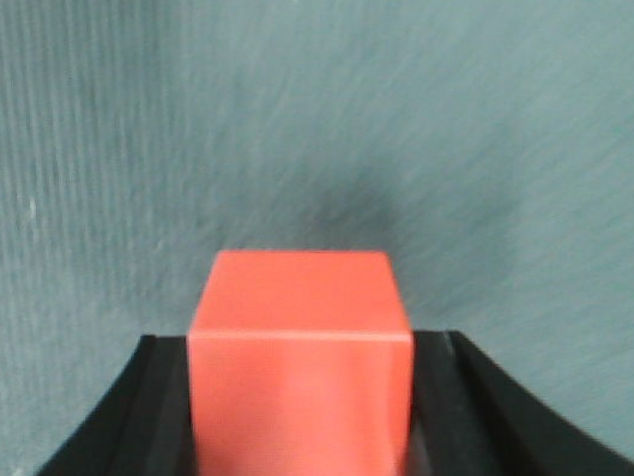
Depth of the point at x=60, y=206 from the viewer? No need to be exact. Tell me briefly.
14 centimeters or so.
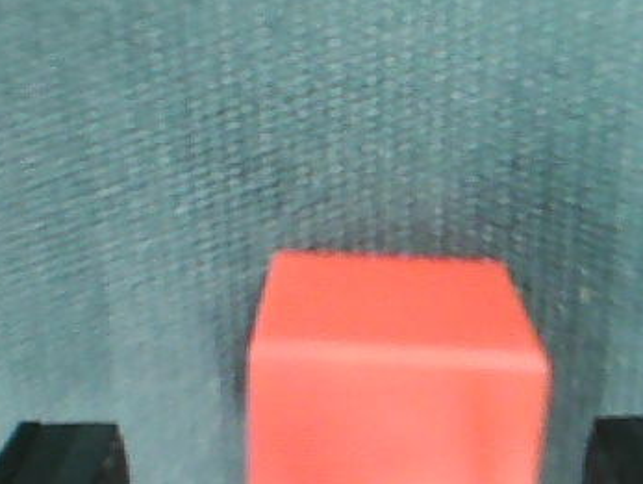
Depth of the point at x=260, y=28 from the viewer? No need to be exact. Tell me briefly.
13 centimeters or so.
